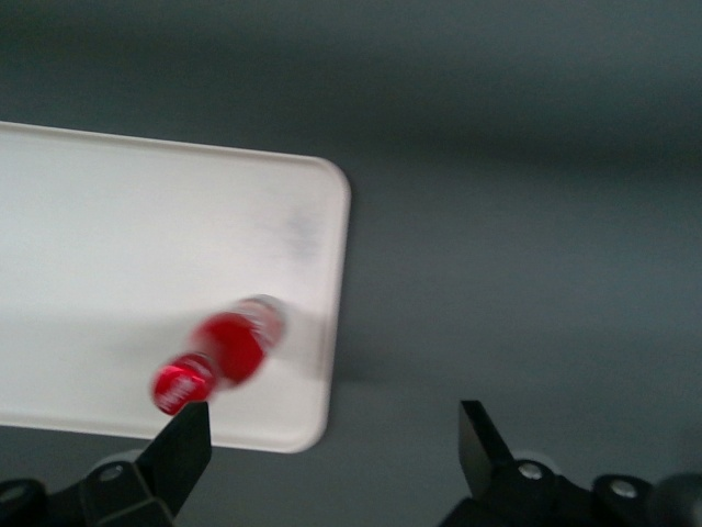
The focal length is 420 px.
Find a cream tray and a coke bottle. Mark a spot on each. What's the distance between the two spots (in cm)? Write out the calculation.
Cream tray: at (99, 243), depth ≈ 37.7 cm
Coke bottle: at (226, 351), depth ≈ 24.8 cm
Offset in the image plane ≈ 17.0 cm
Depth offset = 37.7 − 24.8 = 12.9 cm
Total distance = √(offset in the image plane² + depth offset²) = √(17.0² + 12.9²) = 21.3 cm
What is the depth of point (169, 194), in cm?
37.8
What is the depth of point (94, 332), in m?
0.379
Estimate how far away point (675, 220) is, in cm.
39.7
